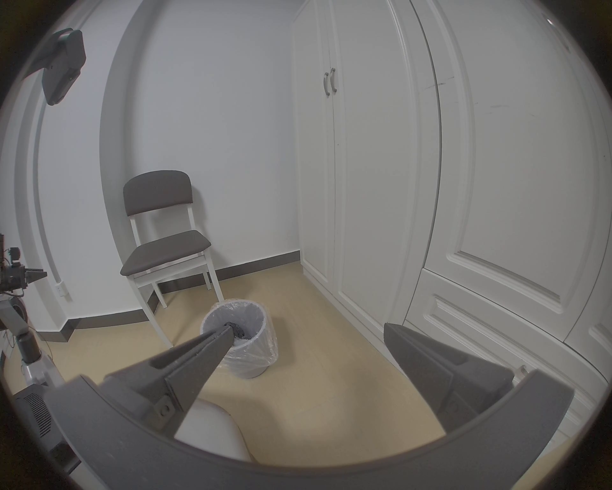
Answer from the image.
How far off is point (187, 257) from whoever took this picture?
580 millimetres
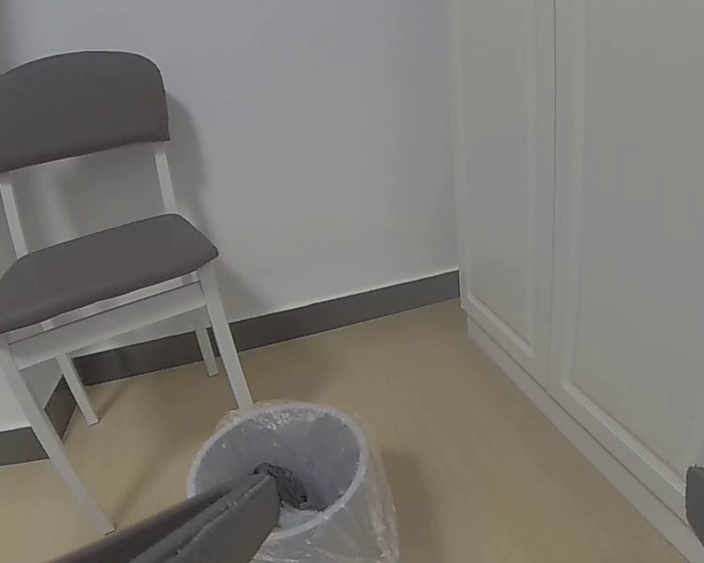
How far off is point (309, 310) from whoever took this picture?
1292 millimetres
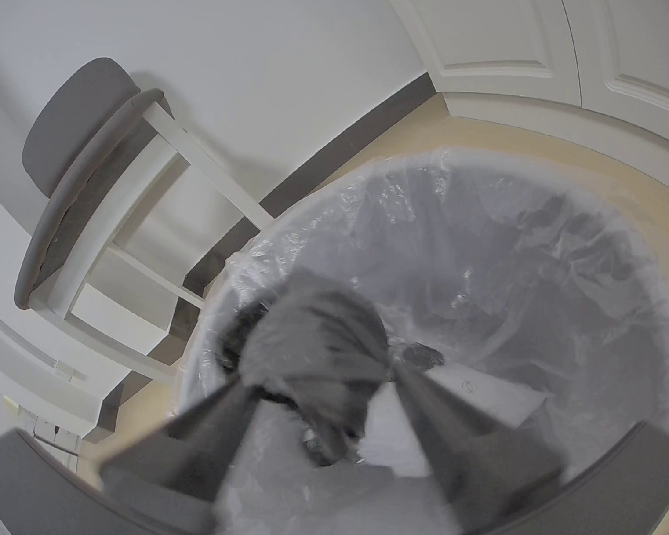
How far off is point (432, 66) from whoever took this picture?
433 millimetres
